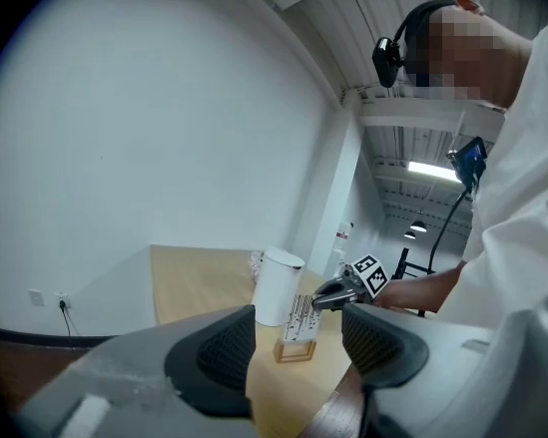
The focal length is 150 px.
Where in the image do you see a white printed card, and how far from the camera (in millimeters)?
(299, 315), 315 millimeters

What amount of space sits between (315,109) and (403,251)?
121.27 inches

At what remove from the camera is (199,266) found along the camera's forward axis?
671 millimetres

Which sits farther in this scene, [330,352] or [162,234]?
[162,234]

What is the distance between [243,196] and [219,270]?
51.2cm

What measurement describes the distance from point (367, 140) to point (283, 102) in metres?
2.129

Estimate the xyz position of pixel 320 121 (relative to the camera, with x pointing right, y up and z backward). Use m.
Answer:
(0.450, 0.999, -1.332)

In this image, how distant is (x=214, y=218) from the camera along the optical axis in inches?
36.00

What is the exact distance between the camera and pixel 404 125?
4.142 feet

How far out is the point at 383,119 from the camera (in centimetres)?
137.5

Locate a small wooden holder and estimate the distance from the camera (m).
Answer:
[295, 349], 0.317 m

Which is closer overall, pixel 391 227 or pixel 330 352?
pixel 330 352

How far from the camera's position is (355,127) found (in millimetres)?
1459

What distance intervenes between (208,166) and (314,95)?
1233mm

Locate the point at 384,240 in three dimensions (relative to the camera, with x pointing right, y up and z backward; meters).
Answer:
(3.019, -0.587, -3.447)

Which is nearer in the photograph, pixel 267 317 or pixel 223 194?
pixel 267 317

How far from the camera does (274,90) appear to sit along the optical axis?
93.8 cm

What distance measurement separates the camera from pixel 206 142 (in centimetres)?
78.3

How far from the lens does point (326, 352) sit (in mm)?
328
